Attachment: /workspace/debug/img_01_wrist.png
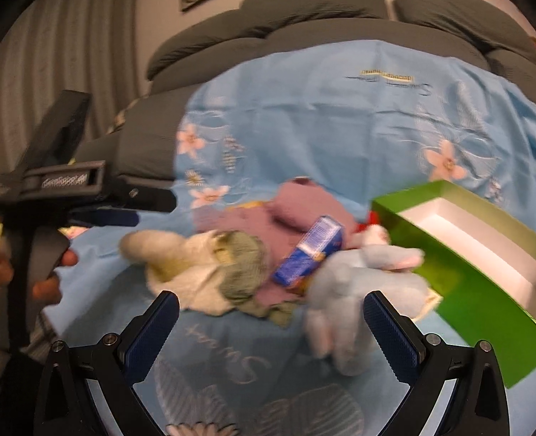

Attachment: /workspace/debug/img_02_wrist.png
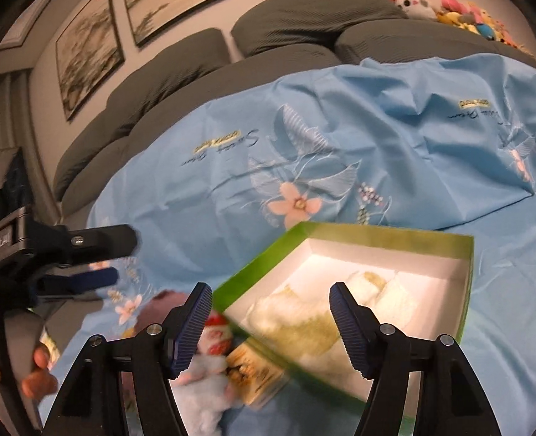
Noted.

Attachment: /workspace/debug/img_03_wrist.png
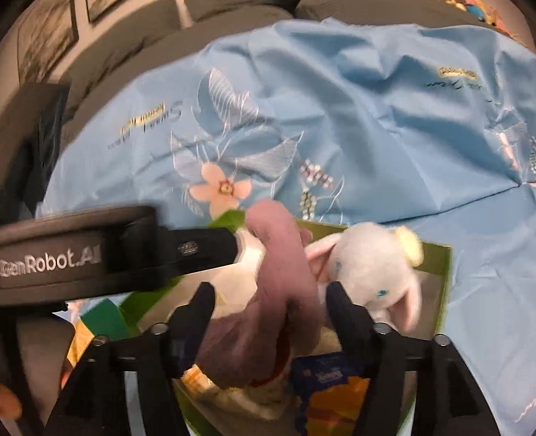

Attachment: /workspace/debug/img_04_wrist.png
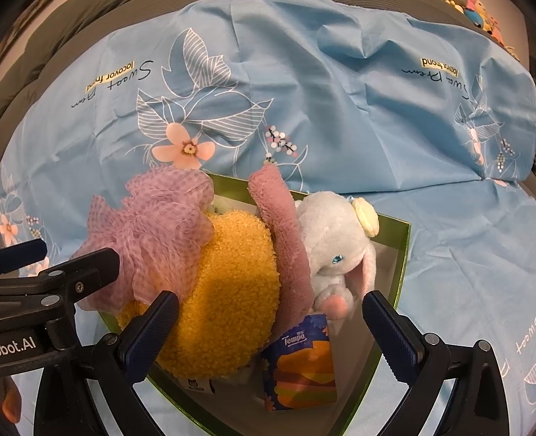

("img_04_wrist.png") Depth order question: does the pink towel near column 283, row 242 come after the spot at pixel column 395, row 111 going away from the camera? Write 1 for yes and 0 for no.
0
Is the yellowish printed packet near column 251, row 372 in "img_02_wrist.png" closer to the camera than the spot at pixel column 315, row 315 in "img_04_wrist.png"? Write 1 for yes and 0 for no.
0
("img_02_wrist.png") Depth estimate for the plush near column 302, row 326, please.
219 millimeters
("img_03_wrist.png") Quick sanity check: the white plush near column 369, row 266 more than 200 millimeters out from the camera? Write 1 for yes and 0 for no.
0
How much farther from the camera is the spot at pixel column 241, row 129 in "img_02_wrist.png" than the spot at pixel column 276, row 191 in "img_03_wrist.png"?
105 millimeters
